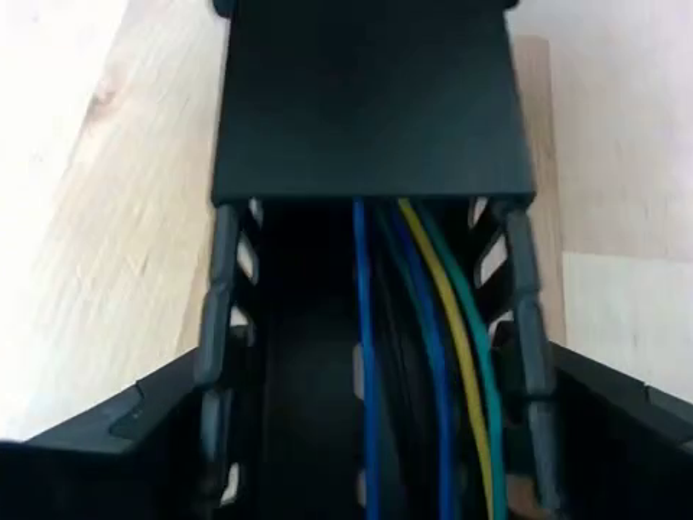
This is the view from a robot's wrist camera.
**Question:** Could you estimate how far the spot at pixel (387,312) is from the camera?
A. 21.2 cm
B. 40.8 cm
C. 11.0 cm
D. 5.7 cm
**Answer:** C. 11.0 cm

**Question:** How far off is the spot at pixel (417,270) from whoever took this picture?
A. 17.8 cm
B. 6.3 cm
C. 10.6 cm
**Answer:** C. 10.6 cm

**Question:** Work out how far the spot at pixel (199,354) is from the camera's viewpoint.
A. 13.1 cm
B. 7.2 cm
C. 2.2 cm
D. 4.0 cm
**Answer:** B. 7.2 cm

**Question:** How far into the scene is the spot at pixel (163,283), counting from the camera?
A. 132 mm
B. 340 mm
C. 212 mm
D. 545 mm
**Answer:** A. 132 mm

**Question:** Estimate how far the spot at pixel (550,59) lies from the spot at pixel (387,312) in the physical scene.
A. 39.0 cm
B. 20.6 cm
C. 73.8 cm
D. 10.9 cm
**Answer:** D. 10.9 cm

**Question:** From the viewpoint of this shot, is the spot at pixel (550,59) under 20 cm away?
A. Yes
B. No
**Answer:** A. Yes

